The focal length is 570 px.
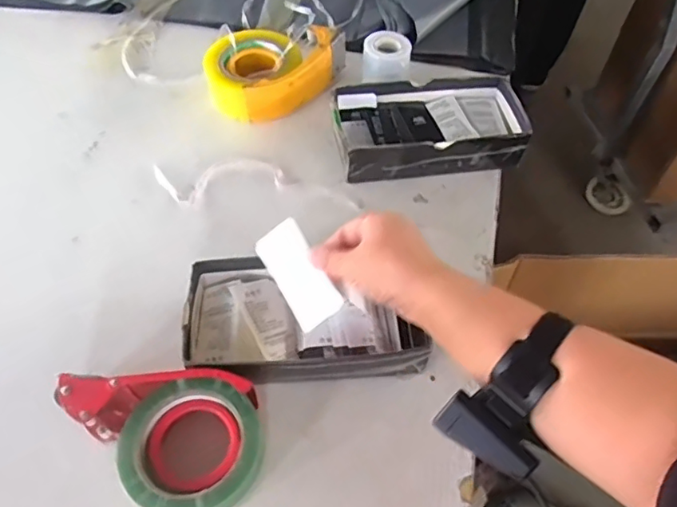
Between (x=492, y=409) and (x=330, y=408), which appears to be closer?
(x=492, y=409)

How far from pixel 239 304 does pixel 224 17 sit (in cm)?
52.0

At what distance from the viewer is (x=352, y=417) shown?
0.50 m

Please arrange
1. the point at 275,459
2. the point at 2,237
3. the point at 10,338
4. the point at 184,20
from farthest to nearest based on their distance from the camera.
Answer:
the point at 184,20 > the point at 2,237 > the point at 10,338 > the point at 275,459

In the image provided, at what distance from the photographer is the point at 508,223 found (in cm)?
199.2

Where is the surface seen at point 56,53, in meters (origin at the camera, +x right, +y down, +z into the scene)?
(-0.374, -0.266, 0.780)

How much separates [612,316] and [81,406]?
0.96 meters

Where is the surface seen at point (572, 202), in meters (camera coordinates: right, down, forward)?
(0.790, -0.171, 1.860)

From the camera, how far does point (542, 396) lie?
1.187ft

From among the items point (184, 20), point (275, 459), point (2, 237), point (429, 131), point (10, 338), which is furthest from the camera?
point (184, 20)

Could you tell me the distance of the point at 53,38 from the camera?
0.80m

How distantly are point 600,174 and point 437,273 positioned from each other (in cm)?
155.0

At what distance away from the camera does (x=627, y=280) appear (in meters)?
0.99

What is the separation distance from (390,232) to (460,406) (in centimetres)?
14.3

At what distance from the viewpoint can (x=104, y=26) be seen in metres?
0.82

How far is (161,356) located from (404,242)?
24.9 centimetres

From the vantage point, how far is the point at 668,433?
0.33 m

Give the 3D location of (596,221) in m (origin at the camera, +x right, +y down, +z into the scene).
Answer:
(0.882, -0.111, 1.878)

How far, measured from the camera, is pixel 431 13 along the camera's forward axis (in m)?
0.88

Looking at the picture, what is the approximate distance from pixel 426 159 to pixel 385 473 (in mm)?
348

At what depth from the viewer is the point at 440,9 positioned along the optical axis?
0.89 metres

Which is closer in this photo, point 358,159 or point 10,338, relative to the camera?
point 10,338

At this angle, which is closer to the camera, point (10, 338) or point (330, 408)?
point (330, 408)
